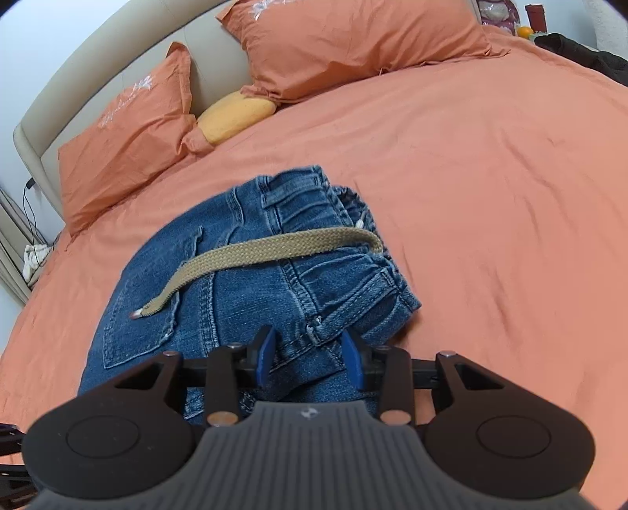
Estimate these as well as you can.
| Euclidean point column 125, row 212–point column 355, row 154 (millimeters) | 616 |
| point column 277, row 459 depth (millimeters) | 45 |
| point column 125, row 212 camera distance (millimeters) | 650 |
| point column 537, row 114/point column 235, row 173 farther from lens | point column 235, row 173 |
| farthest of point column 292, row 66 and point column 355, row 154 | point column 292, row 66 |
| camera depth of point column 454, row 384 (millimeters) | 68 |
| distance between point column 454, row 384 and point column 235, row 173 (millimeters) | 485 |
